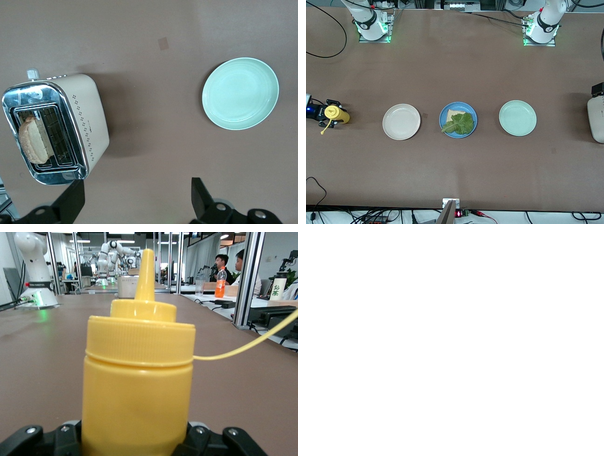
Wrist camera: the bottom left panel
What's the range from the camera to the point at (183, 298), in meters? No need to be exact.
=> The camera is 1.46 meters from the point at (183, 298).
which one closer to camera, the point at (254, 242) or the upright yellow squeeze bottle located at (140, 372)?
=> The upright yellow squeeze bottle located at (140, 372) is nearer the lens.
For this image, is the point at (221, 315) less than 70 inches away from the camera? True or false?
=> True
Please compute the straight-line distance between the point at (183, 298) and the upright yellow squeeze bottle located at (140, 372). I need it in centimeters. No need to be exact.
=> It comes to 145 centimeters.
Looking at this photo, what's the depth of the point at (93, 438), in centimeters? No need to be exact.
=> I'd estimate 9 centimeters.
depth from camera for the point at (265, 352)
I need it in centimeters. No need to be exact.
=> 47 centimeters.
